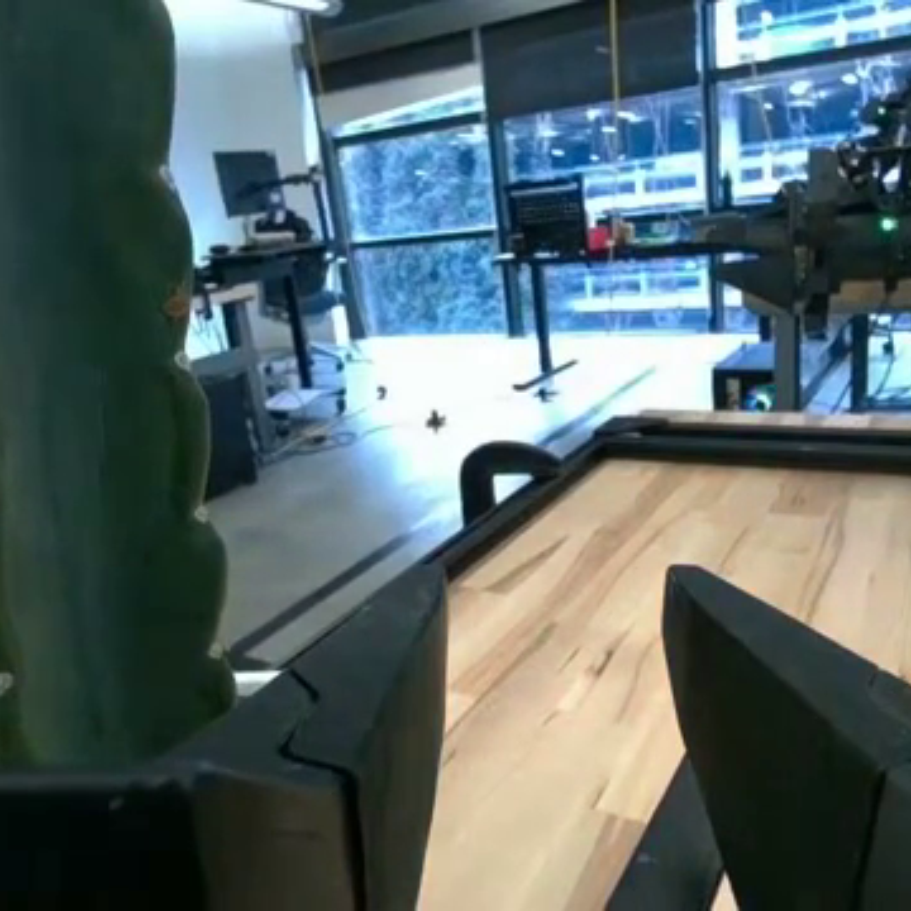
Q1. Report the distance the cactus located at (21, 84) lies ahead of the fingertips along the gripper's heading. Roughly is fine.
A1. About 28 mm

Q2. Tell me whether the cactus located at (21, 84) sits left of the fingers.
A2. Yes

